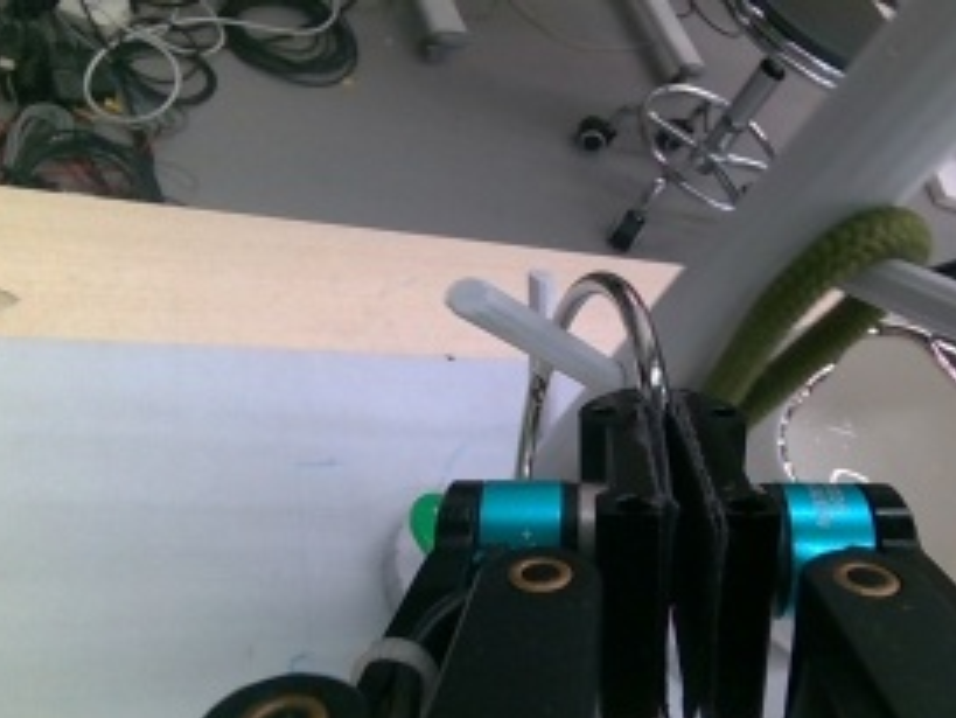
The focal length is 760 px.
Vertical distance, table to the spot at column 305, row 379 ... 0 cm
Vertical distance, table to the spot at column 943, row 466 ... 7 cm
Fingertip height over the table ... 17 cm
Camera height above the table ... 26 cm
